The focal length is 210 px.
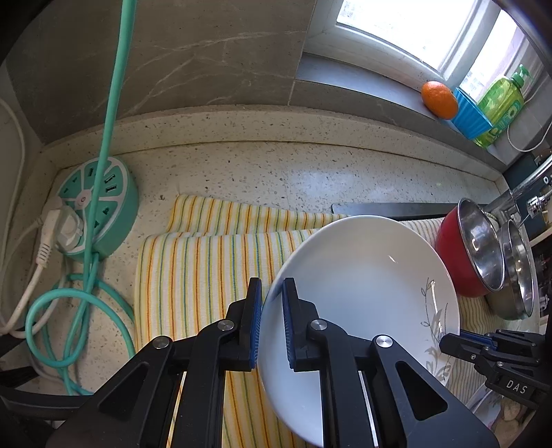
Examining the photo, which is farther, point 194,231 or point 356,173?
point 356,173

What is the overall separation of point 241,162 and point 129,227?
0.459 ft

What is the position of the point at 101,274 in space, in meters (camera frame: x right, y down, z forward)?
(-0.164, 0.044, 0.152)

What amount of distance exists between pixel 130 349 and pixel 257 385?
0.102 meters

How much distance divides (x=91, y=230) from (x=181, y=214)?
88 millimetres

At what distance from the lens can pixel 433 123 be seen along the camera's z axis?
0.245 m

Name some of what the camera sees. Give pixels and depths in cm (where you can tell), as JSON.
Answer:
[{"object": "blue cup", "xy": [471, 117]}, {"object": "striped yellow cloth", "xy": [207, 269], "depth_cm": 14.4}, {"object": "white plate", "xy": [362, 283], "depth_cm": 15.8}, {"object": "teal power hub", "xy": [100, 207], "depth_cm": 15.1}, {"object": "green soap bottle", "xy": [502, 103]}, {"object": "speckled stone counter", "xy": [311, 172], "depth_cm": 24.2}]

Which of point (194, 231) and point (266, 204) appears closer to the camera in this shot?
point (194, 231)

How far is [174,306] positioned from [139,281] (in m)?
0.032

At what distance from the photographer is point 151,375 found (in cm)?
4.7

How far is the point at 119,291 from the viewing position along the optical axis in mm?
151

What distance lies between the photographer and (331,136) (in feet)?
0.837

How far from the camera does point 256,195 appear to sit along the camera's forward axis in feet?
0.708

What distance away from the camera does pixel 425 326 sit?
14.3 centimetres

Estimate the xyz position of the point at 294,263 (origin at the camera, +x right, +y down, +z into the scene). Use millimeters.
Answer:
(14, 22, 130)

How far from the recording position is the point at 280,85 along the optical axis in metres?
0.192

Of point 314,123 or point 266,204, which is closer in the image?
point 266,204

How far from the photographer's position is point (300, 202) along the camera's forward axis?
221 mm
